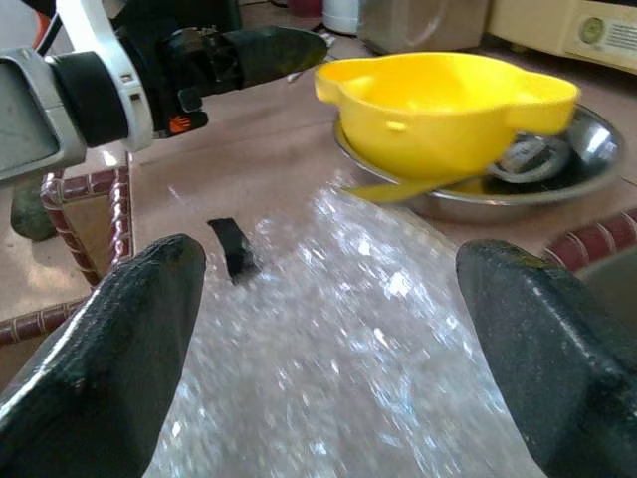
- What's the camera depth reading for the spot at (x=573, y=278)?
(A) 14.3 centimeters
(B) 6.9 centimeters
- B
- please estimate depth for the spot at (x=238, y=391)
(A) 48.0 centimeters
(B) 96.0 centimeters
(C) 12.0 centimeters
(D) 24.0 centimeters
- C
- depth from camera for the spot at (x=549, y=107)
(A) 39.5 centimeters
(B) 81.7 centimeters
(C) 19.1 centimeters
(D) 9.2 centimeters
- C
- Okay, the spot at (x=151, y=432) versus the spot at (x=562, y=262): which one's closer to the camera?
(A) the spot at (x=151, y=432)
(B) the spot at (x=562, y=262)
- A
